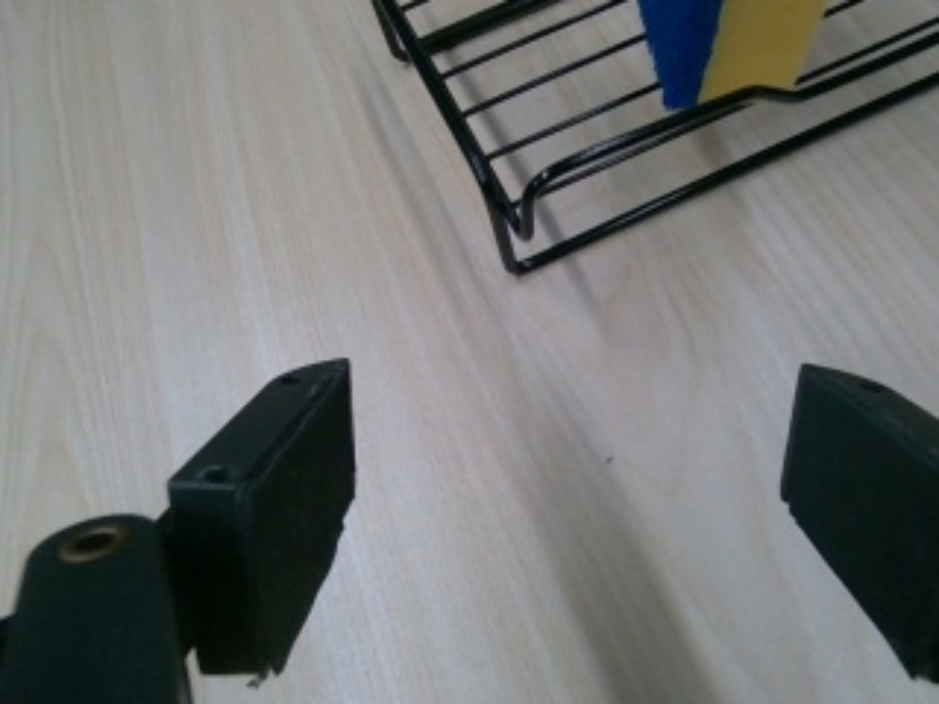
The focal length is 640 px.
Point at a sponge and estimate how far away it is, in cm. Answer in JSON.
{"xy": [729, 45], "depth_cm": 15.3}
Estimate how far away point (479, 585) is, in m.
0.162
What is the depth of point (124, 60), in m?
0.269
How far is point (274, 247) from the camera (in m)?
0.216
